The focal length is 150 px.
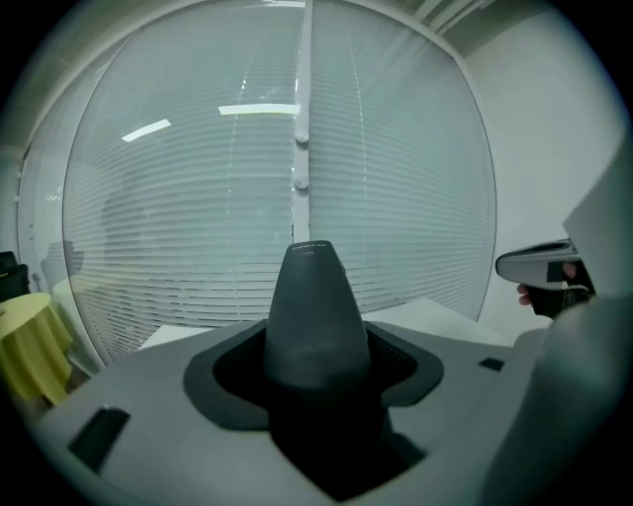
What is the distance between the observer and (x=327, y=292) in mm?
98

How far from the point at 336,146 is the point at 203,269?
0.417m

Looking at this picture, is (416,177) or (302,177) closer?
(302,177)

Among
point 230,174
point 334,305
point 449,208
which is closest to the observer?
point 334,305

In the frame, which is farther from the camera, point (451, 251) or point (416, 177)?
point (451, 251)

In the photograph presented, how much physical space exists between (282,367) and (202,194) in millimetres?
355

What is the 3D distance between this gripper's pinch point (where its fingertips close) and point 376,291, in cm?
32.8

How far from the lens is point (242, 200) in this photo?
0.285m

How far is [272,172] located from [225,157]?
0.113 m

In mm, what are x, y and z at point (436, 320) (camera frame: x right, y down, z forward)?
(323, 187, 316)

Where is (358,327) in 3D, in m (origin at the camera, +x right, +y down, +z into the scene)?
(0.024, 0.043, 0.078)

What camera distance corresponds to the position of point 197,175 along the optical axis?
0.253m

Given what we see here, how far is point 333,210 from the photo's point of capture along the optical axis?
331mm

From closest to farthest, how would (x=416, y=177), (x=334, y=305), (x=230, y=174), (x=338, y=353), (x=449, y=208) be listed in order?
1. (x=338, y=353)
2. (x=334, y=305)
3. (x=230, y=174)
4. (x=416, y=177)
5. (x=449, y=208)

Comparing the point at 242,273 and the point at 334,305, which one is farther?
the point at 242,273

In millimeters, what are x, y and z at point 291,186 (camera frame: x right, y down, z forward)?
(-55, -140, 302)

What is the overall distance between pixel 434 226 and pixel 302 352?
1.742ft

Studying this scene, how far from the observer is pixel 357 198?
13.28 inches

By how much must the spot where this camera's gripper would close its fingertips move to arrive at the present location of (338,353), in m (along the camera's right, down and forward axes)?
(0.003, -0.003, -0.045)

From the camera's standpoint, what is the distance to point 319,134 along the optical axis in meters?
0.293

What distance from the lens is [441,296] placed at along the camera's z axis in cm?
46.9

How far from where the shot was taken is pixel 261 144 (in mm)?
272

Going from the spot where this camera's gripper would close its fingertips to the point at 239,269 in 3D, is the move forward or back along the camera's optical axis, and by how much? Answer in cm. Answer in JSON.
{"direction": "forward", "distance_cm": 19.6}

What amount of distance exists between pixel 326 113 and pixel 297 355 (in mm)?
450

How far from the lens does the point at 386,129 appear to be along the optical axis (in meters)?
0.322

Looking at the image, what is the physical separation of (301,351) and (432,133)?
0.675 m

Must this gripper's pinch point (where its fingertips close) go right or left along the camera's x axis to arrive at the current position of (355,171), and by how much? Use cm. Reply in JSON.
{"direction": "right", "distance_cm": 8.5}
